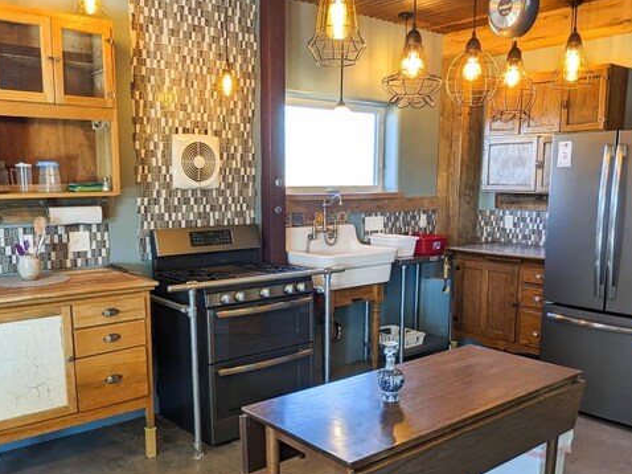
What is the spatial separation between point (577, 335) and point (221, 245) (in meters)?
2.37

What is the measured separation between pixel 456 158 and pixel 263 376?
9.53ft

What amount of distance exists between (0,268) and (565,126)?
13.1 ft

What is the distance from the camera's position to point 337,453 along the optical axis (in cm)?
151

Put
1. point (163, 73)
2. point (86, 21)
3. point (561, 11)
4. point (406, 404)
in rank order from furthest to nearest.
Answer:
1. point (561, 11)
2. point (163, 73)
3. point (86, 21)
4. point (406, 404)

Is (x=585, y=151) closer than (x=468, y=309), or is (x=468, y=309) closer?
(x=585, y=151)

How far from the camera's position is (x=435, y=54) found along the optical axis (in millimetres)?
5119

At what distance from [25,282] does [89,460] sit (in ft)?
3.32

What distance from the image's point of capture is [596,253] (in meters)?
3.49

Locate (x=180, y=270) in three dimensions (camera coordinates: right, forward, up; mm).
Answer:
(-841, 3522, -211)

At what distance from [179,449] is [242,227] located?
147 centimetres

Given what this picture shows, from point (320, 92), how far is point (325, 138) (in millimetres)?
369

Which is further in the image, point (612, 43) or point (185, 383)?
point (612, 43)

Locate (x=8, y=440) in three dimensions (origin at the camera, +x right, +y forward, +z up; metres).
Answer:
(-1.39, 2.55, -0.92)

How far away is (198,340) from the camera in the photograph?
3.05 metres

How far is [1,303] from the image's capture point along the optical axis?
97.2 inches

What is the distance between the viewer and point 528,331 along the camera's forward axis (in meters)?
4.40

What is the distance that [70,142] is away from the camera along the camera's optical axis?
323 cm

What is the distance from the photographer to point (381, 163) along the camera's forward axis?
16.1ft

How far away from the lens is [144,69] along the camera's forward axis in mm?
3404

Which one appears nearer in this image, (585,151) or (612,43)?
(585,151)

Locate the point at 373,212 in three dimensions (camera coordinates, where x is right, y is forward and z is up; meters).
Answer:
(0.48, 4.73, 0.20)

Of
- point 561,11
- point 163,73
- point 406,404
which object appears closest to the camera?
point 406,404
